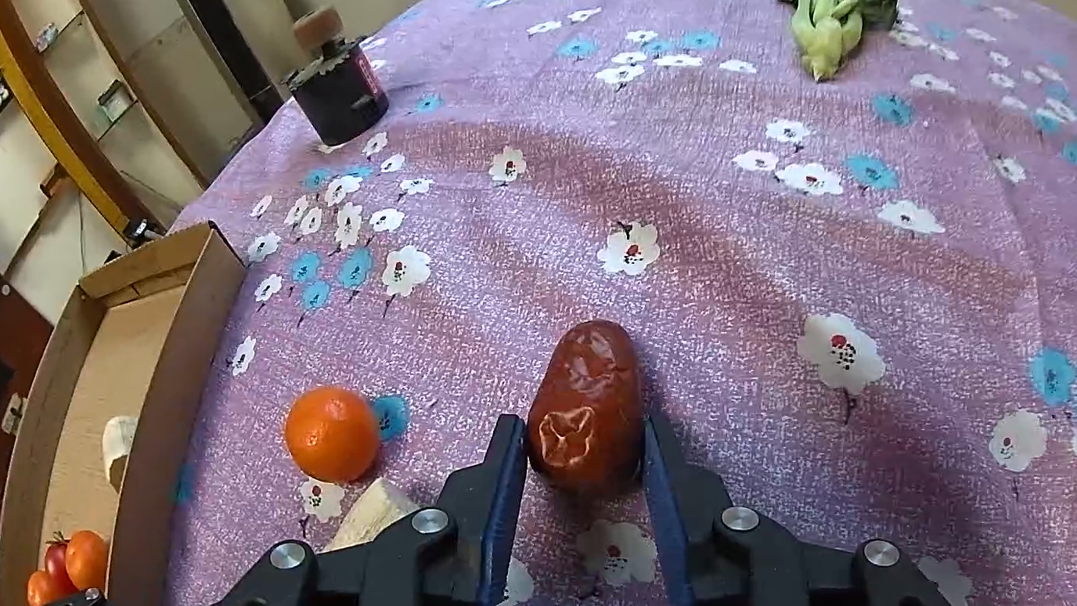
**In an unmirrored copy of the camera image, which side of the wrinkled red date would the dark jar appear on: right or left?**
left

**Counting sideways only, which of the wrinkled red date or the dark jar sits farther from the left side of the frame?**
the wrinkled red date

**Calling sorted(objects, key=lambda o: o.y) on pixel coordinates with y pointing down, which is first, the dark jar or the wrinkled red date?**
the dark jar

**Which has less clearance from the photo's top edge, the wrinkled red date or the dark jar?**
the dark jar

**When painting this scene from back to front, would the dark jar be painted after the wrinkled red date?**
no

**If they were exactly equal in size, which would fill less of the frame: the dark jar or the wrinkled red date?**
the dark jar

